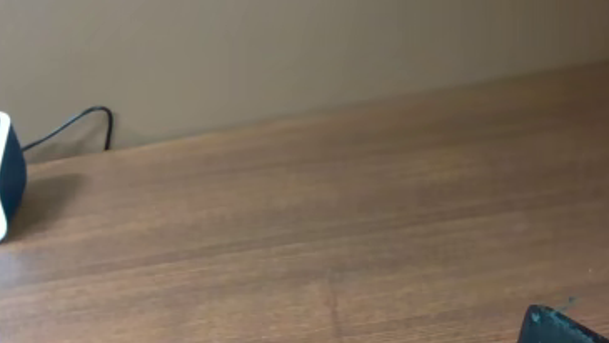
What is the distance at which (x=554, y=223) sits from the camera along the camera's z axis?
16.40 inches

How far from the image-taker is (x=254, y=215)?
0.469 m

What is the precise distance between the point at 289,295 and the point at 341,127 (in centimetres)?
26.4

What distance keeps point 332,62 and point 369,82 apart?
0.052m

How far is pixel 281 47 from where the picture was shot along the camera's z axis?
60.1 centimetres

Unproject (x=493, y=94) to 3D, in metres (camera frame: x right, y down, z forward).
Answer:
(0.212, -0.089, 0.629)

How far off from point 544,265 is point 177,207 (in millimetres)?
299

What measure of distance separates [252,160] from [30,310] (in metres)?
0.251

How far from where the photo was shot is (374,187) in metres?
0.488

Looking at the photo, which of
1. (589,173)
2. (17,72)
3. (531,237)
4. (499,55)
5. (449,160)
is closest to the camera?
(531,237)

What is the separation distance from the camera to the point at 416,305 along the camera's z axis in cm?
35.9

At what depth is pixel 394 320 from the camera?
35.1cm

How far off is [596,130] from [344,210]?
261 mm

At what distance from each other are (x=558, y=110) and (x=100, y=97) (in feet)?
1.612

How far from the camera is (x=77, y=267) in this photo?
1.412 feet

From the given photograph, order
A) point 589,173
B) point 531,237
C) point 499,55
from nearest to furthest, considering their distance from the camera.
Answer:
point 531,237 → point 589,173 → point 499,55

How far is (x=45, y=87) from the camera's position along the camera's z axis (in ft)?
1.902

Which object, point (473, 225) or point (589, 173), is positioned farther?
point (589, 173)

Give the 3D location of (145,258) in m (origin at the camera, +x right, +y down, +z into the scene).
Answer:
(-0.128, 0.070, 0.432)

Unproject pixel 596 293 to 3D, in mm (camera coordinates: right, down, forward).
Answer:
(178, 74, 354)

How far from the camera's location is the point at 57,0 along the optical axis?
53.8 cm

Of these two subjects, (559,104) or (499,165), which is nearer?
(499,165)

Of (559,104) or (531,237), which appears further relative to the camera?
(559,104)
